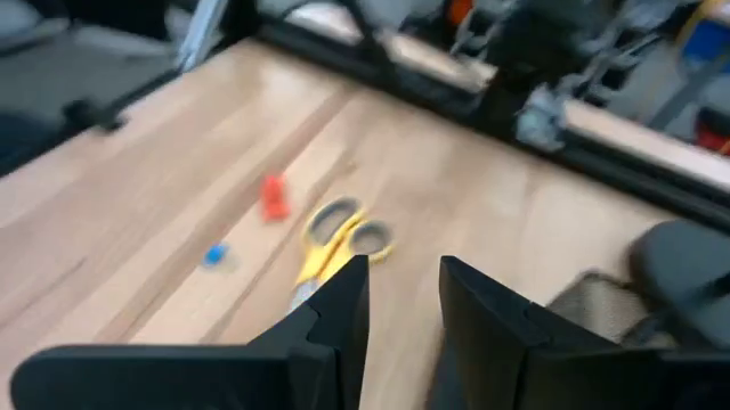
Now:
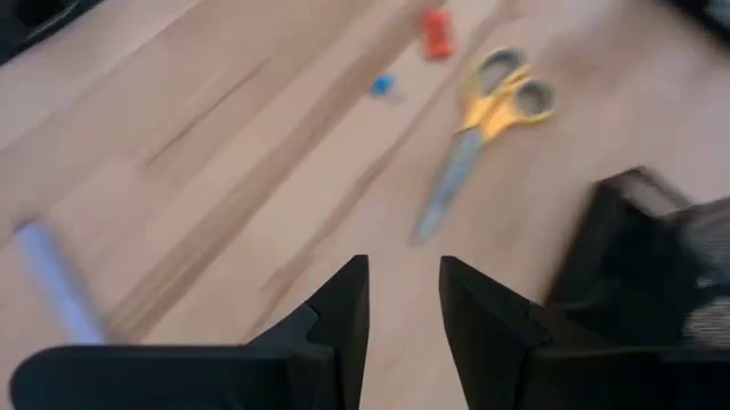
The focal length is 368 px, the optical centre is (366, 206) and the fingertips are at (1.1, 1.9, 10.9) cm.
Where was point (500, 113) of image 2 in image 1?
[336, 258]
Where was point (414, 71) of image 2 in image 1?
[251, 235]
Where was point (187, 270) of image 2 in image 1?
out of view
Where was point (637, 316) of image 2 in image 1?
out of view
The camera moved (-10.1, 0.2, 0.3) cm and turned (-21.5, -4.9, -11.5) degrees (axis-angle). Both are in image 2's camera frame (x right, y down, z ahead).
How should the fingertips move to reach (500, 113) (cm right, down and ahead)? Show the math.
In image 1: (336, 258)
Lens distortion: small
Corrected for the turn = (336, 258) rotated by (21.5, 4.9, 11.5) degrees = (372, 115)
Parallax in x = 372 - 500 = -128 px
Pixels from centre = 372 - 366 = 6 px
Depth = (focal length * move right - pixels from centre * move ahead) / parallax = (368 * (-10.1) - 6 * 0.3) / (-128) = (-3716.8 - 1.8) / (-128) = -3718.6 / (-128) = 29.1 cm
Right of the camera = (x - centre x) * depth / focal length = (500 - 366) * 29.1 / 368 = 10.6 cm
Down from the camera = (y - centre y) * depth / focal length = (113 - 206) * 29.1 / 368 = -7.4 cm
From the fingertips = (right, down, depth) - fingertips = (10.6, -7.4, 29.1) - (1.1, 1.9, 10.9) = (9.5, -9.3, 18.2) cm
Between the fingers? no
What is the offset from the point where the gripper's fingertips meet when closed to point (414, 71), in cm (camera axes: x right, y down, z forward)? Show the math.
In image 1: (251, 235)
Lens distortion: small
Corrected for the turn = (251, 235) rotated by (21.5, 4.9, 11.5) degrees = (290, 74)
Parallax in x = 290 - 414 = -124 px
Pixels from centre = 290 - 366 = -76 px
Depth = (focal length * move right - pixels from centre * move ahead) / parallax = (368 * (-10.1) - (-76) * 0.3) / (-124) = (-3716.8 - (-22.8)) / (-124) = -3694 / (-124) = 29.8 cm
Right of the camera = (x - centre x) * depth / focal length = (414 - 366) * 29.8 / 368 = 3.9 cm
Down from the camera = (y - centre y) * depth / focal length = (71 - 206) * 29.8 / 368 = -10.9 cm
From the fingertips = (right, down, depth) - fingertips = (3.9, -10.9, 29.8) - (1.1, 1.9, 10.9) = (2.8, -12.8, 18.9) cm
Between the fingers? no
